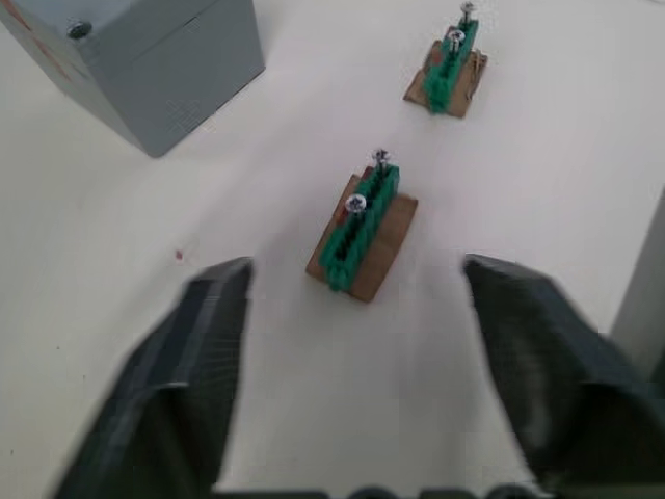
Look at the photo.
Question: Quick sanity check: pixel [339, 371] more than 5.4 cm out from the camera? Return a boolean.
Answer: true

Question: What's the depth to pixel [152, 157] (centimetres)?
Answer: about 16.4 cm

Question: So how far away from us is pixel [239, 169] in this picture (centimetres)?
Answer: about 16.1 cm

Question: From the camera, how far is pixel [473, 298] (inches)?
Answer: about 4.5 in

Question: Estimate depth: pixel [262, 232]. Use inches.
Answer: about 5.8 in

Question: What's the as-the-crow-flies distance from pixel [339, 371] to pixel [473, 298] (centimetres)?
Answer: about 4.4 cm

